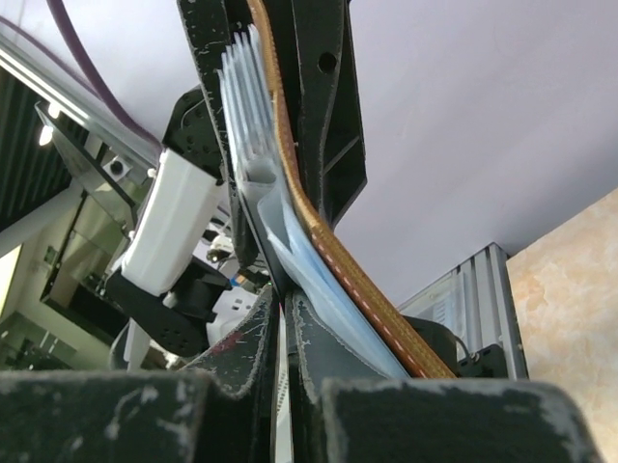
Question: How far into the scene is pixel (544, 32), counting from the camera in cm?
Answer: 50.2

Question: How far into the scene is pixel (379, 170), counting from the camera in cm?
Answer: 66.3

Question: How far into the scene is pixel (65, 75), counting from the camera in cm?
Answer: 71.3

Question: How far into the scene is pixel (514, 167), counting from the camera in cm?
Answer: 60.4

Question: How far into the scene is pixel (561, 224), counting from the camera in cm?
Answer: 63.3

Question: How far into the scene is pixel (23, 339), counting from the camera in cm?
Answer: 469.5

